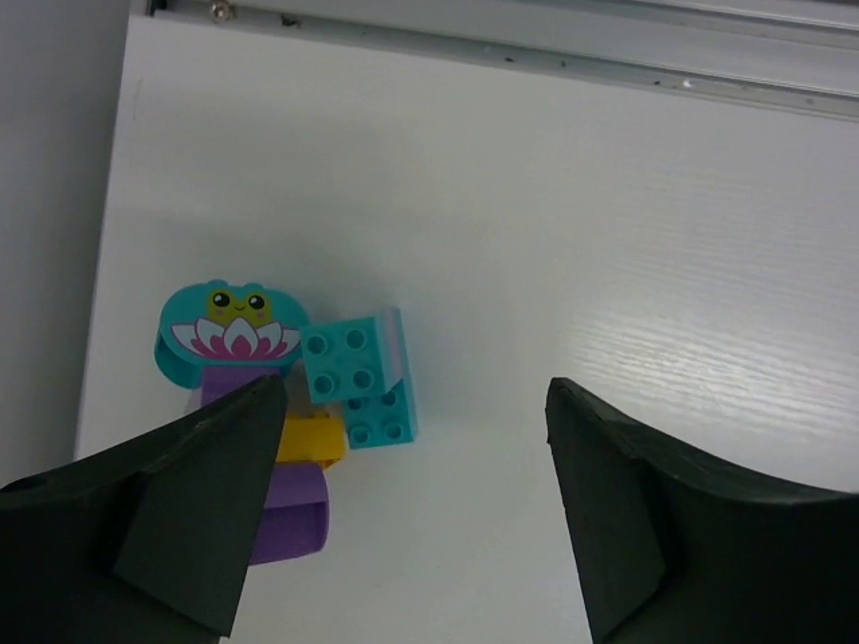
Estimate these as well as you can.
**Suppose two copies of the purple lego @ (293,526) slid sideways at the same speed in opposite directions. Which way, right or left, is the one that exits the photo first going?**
Left

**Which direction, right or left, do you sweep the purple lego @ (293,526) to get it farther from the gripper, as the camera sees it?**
Left

